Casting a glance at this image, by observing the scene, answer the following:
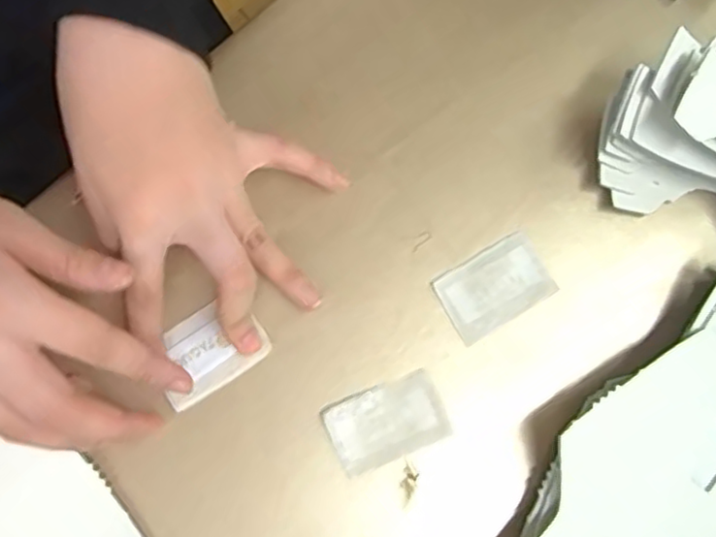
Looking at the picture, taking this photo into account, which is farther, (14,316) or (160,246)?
(160,246)

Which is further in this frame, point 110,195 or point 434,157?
point 434,157

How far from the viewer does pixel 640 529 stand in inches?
11.55

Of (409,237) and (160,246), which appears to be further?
(409,237)

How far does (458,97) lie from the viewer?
347 millimetres

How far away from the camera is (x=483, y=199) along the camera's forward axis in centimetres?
33.5

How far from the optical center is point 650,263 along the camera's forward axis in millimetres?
334

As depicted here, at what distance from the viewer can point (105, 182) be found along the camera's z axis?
28.3 centimetres

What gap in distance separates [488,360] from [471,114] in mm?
127

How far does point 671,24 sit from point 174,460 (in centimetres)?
34.0

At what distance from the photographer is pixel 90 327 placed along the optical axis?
26.9cm

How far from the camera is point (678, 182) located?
1.086 feet

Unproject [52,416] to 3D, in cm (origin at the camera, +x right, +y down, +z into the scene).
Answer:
(-12.4, 6.0, 26.8)

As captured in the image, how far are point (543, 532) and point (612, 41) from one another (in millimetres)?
252

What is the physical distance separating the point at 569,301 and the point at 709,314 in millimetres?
62

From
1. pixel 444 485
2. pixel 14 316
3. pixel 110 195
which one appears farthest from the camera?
pixel 444 485

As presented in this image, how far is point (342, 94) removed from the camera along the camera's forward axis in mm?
340

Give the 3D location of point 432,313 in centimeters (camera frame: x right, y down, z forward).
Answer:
(3.6, 2.2, 32.3)

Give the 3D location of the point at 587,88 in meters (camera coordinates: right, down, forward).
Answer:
(0.121, -0.095, 0.348)

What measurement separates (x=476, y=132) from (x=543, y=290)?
8.8 cm

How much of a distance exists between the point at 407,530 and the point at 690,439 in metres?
0.136

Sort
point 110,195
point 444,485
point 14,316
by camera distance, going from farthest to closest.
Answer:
1. point 444,485
2. point 110,195
3. point 14,316

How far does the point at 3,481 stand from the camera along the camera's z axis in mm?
302
